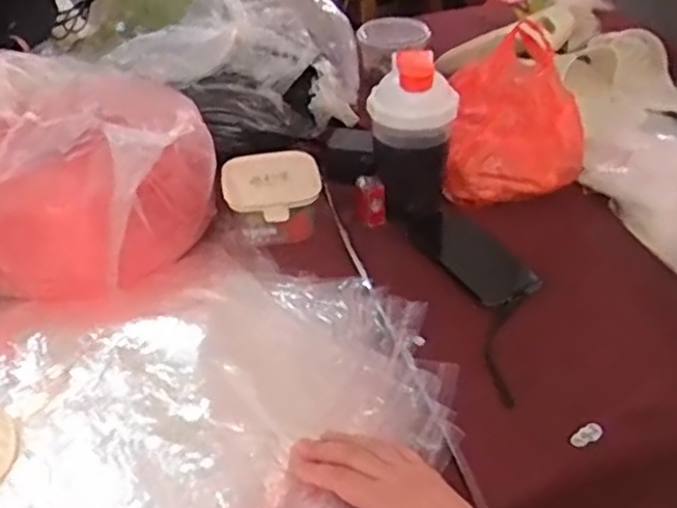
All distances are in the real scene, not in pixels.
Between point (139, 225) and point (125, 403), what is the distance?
209 millimetres

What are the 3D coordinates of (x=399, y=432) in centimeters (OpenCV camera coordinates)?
(5.2, 15.2, 58.3)

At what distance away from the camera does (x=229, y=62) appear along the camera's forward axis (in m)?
1.02

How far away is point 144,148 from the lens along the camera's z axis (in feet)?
2.21

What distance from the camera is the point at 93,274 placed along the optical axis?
74.1 cm

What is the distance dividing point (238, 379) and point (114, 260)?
8.55 inches

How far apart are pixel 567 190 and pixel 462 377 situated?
0.29m

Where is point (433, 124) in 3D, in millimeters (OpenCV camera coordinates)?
(112, -151, 814)

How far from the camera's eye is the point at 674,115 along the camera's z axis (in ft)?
3.74

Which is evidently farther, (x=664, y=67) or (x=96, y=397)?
(x=664, y=67)

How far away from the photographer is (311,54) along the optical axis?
1011 millimetres

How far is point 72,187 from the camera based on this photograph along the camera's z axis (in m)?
0.70

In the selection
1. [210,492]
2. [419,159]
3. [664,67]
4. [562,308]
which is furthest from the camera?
[664,67]

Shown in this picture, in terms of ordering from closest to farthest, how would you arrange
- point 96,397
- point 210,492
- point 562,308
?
point 210,492
point 96,397
point 562,308

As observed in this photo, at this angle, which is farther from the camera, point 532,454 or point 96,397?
point 532,454

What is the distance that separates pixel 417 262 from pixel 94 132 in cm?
37.8

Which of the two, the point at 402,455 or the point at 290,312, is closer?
the point at 402,455

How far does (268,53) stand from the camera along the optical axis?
104.9 centimetres

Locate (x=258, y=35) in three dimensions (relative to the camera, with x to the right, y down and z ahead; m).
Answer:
(-0.112, -0.305, 0.980)

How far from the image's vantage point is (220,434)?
21.80 inches

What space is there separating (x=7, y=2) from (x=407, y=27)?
80.2 cm

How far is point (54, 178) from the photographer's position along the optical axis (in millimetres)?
694

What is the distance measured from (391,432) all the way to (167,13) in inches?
52.03
